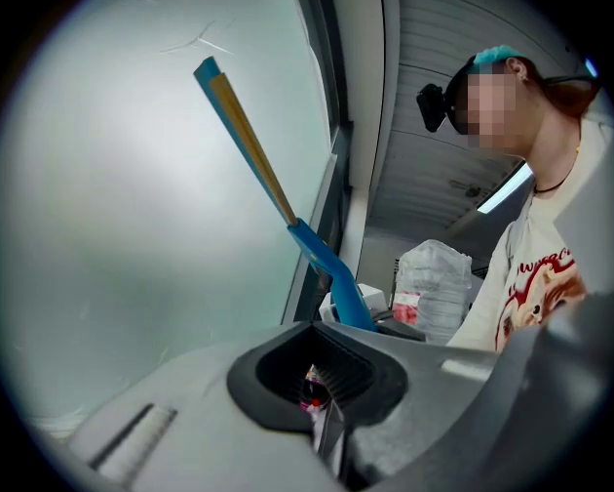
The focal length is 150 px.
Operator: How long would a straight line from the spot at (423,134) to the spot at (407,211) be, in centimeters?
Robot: 155.9 centimeters
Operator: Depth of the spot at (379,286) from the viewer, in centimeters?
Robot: 148.9 centimeters
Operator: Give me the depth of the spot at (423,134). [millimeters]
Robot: 1092 millimeters
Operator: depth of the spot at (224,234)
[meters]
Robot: 0.293 meters
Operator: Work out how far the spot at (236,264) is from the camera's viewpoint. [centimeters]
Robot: 34.4 centimeters
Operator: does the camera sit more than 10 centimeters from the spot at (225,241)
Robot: Yep
